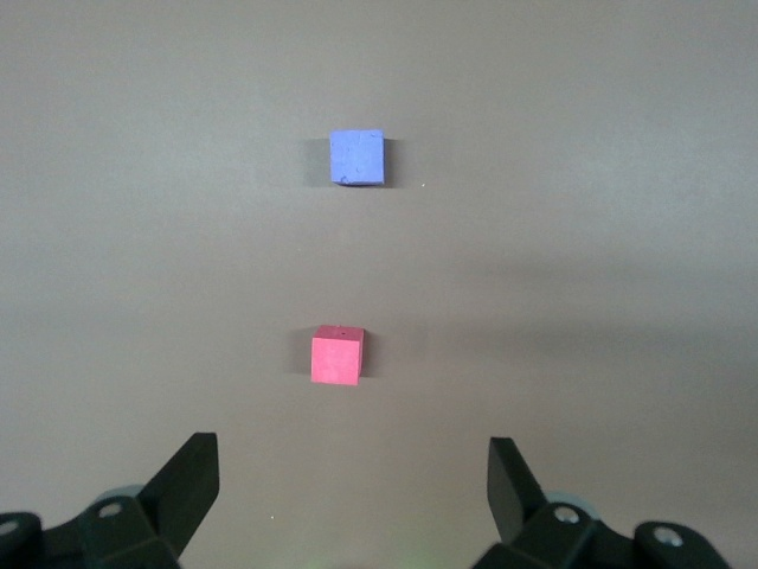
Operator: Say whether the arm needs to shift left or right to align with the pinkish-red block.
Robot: left
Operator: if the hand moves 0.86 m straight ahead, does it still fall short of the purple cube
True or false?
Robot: false
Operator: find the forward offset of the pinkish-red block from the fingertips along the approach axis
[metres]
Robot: 0.41 m
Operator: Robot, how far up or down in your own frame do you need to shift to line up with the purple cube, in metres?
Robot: up by 0.19 m
